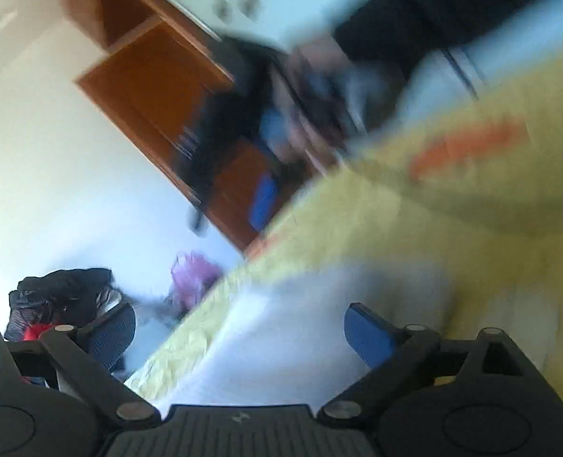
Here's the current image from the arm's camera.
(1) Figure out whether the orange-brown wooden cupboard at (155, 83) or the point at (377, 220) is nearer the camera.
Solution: point at (377, 220)
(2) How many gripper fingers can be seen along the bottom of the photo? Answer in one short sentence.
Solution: There are two gripper fingers.
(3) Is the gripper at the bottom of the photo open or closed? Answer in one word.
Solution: Open
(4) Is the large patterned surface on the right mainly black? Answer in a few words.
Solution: No, it is mainly yellowish.
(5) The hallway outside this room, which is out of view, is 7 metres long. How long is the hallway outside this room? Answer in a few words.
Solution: 7 metres
